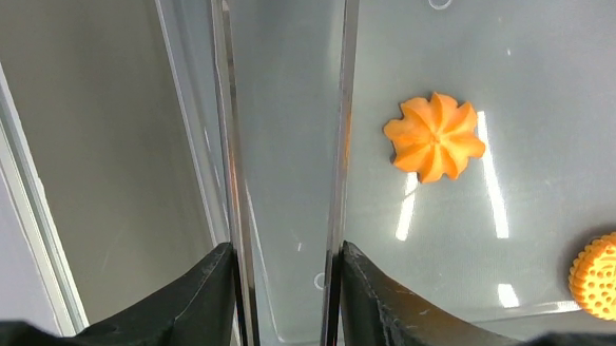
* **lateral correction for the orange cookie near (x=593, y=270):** Right.
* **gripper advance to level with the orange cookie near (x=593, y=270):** 24 mm.
